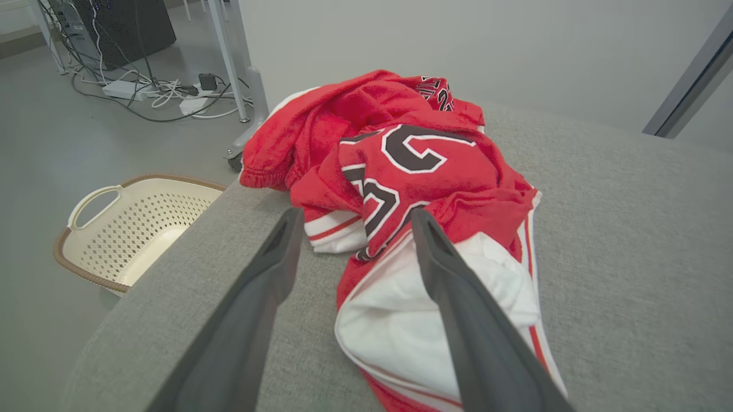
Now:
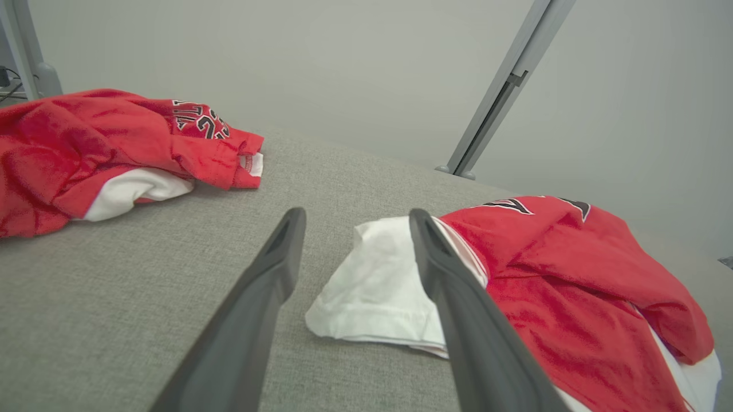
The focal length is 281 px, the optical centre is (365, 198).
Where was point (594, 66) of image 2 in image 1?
out of view
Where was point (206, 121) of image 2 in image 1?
[443, 94]
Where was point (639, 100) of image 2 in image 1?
out of view
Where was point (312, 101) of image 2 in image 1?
[481, 71]
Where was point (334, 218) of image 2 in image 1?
[576, 178]
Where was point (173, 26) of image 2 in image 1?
[354, 18]
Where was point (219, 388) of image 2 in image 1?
on the gripper
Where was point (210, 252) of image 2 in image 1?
hidden
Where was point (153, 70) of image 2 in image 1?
[335, 62]
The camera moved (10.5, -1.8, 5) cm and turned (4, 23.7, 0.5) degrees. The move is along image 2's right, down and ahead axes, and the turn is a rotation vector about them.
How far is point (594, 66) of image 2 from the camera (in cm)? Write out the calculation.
Same point in image 1: out of view, so can't triangulate
Estimated depth ≈ 57.7 cm
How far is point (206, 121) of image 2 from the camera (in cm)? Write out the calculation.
Same point in image 1: (443, 94)
Lens distortion: small
With the camera's turn undone = (443, 94) rotated by (-4, -23.7, -0.5) degrees = (323, 118)
Shift in x = 323 - 206 = 117 px
Pixels from centre = 323 - 365 = -42 px
Depth = (focal length · move right - pixels from centre · move ahead) / shift = (281 · 10.5 - (-42) · 5) / 117 = (2950.5 - (-210)) / 117 = 3160.5 / 117 = 27.0 cm
